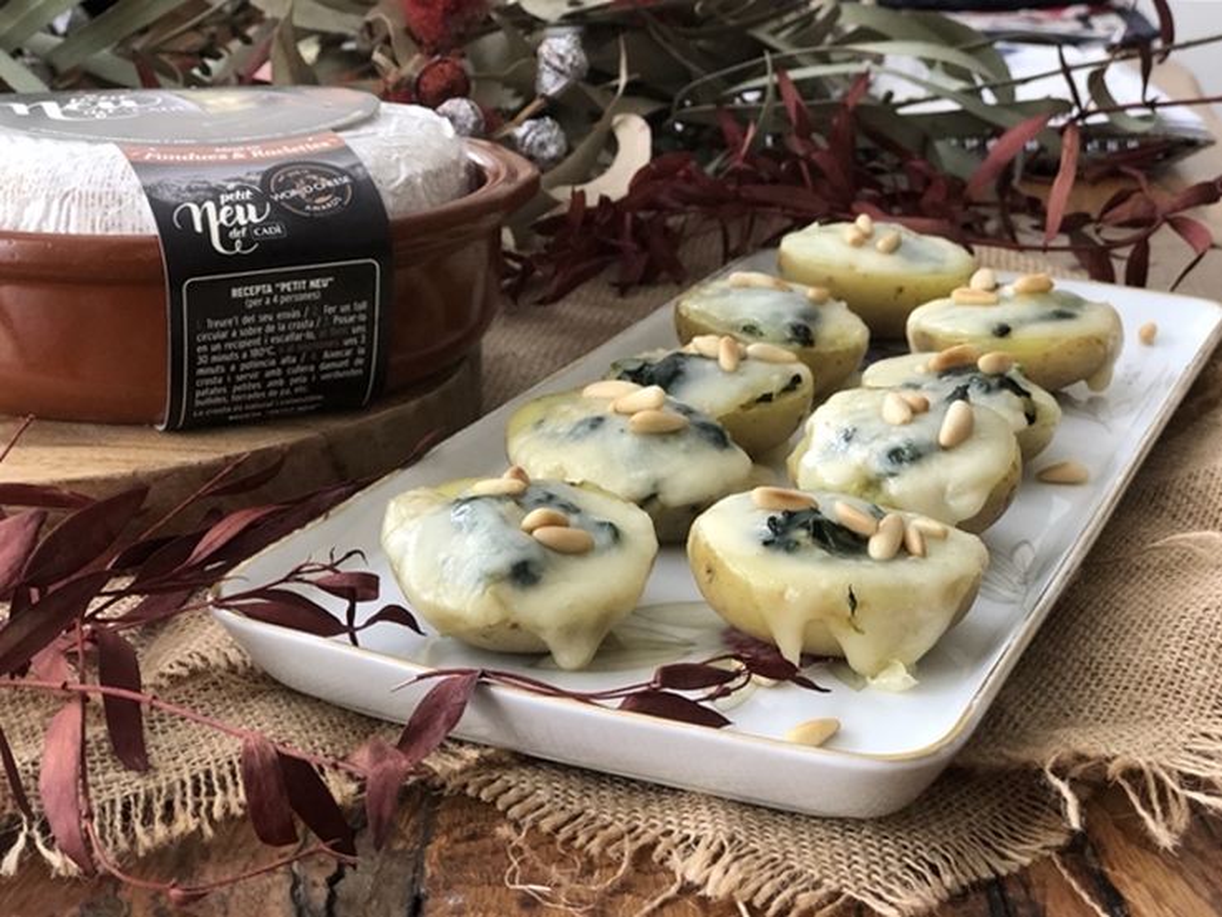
Input: hey which is further back, the dried red leaf near column 65, row 783 or the black label on cheese
Output: Of the dried red leaf near column 65, row 783 and the black label on cheese, the one sitting further away is the black label on cheese.
Input: Say which is more distant from the camera: the pine nut cluster near column 639, row 405 or the spot at column 1154, row 727.
Output: In this photo, of the pine nut cluster near column 639, row 405 and the spot at column 1154, row 727, the more distant one is the pine nut cluster near column 639, row 405.
Input: Range to the spinach filling near column 811, row 534? Report lengths in mm.
Output: The range from the camera to the spinach filling near column 811, row 534 is 481 mm.
